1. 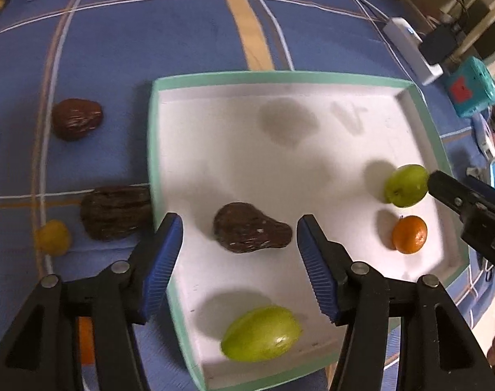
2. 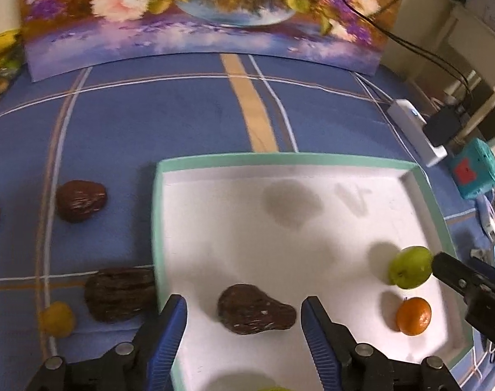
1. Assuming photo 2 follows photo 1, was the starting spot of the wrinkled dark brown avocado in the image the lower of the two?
No
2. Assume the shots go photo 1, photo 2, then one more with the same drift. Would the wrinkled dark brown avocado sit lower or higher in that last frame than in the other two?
Lower
